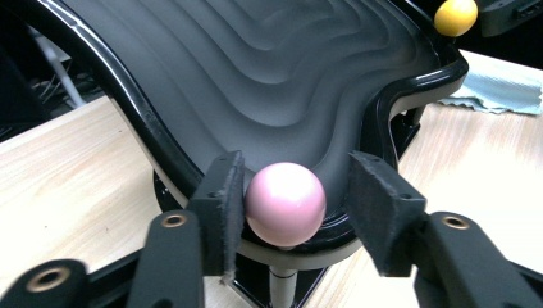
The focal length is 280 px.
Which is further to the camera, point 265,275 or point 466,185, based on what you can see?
point 466,185

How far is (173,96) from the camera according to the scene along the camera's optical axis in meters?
0.137

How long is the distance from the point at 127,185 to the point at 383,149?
244mm

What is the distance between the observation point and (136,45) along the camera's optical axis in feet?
0.452

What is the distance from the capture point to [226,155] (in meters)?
0.097

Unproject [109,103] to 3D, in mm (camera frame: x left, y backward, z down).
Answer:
(222, -379, -70)

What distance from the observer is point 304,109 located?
0.558ft

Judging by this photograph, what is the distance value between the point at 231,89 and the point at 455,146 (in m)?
0.282

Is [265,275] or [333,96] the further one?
[265,275]

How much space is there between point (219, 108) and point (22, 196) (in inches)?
10.06

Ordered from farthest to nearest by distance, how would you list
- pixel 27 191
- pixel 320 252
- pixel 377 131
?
pixel 27 191
pixel 377 131
pixel 320 252

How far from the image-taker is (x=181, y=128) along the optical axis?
0.437ft

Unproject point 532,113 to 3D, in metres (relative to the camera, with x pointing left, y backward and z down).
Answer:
(-0.332, -0.352, -0.052)

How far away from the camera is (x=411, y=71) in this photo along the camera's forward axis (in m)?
0.234

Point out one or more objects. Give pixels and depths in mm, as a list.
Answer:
- pink knob [286, 204]: 98 mm

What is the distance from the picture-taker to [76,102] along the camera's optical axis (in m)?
1.463

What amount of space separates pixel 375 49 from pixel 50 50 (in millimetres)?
1569

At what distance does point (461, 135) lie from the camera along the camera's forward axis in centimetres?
32.8
